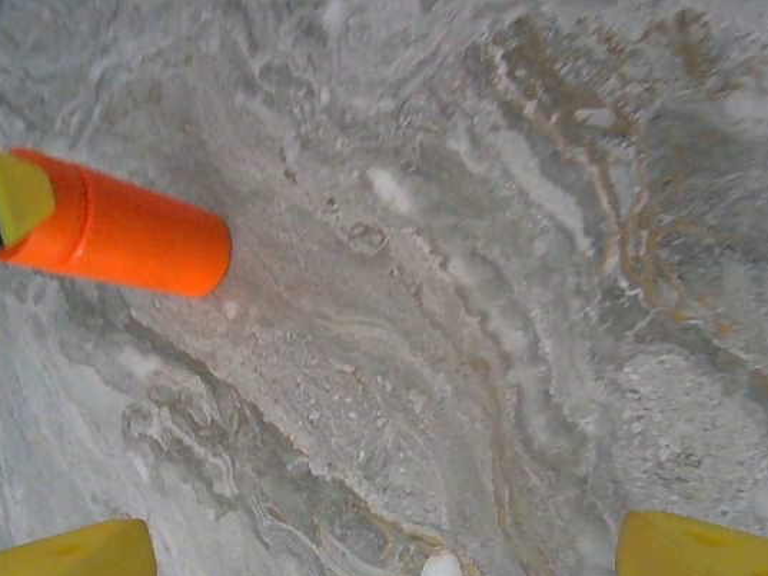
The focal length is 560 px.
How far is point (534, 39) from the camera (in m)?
0.25
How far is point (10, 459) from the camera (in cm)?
40.7
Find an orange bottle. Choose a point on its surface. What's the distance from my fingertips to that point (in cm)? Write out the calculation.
Where the fingertips would meet: at (385, 542), depth: about 9.3 cm
Orange bottle: at (122, 233), depth: about 25.8 cm
Ahead = object depth - fingertip depth = 25.8 - 9.3 = 16.5 cm
Right of the fingertips: about -12.1 cm
Down from the fingertips: about -8.1 cm
Straight-line distance = sqrt(ahead^2 + right^2 + down^2) = sqrt(16.5^2 + (-12.1)^2 + (-8.1)^2) = 22.0 cm
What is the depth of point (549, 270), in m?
0.23
